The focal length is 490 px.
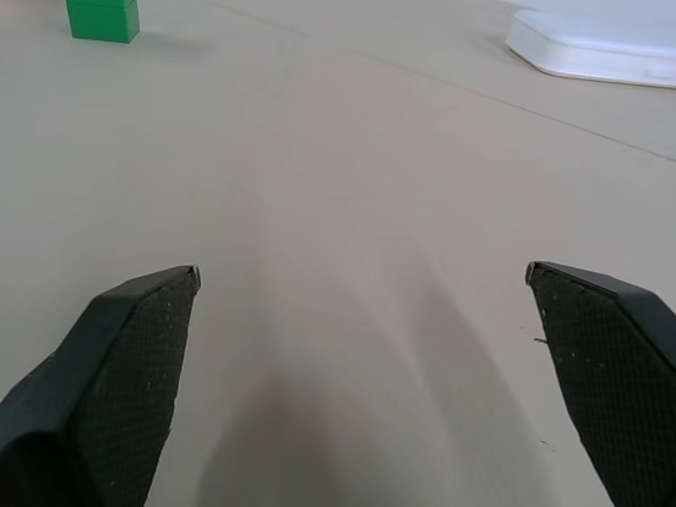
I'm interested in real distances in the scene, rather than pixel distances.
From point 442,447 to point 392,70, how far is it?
272 millimetres

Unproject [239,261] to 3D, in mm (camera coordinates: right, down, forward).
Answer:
(-30, 2, 149)

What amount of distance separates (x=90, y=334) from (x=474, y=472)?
3.25 inches

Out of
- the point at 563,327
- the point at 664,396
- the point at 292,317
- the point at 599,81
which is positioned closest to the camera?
the point at 664,396

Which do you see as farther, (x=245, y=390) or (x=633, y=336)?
(x=245, y=390)

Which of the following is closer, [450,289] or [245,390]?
[245,390]

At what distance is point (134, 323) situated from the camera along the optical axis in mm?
71

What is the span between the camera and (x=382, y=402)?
11.6 cm

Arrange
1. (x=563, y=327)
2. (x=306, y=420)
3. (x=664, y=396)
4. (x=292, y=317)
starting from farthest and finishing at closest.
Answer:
(x=292, y=317), (x=306, y=420), (x=563, y=327), (x=664, y=396)

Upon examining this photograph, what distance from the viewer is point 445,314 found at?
0.142 metres

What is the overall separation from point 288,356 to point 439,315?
4.7cm

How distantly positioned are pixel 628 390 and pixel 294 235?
0.114 metres

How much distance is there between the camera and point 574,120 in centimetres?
29.3

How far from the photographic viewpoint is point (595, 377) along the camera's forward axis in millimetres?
77

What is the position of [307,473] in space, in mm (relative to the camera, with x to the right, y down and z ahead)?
(-6, 46, 101)

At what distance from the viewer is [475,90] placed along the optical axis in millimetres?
315

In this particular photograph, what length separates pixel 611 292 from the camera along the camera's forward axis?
7.6 cm

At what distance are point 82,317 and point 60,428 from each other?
0.065 feet

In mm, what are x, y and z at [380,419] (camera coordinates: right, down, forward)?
(10, 39, 112)

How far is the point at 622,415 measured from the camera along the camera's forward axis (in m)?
0.069

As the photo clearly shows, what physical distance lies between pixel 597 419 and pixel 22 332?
0.125m

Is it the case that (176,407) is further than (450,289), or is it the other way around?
(450,289)

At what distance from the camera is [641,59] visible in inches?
14.30
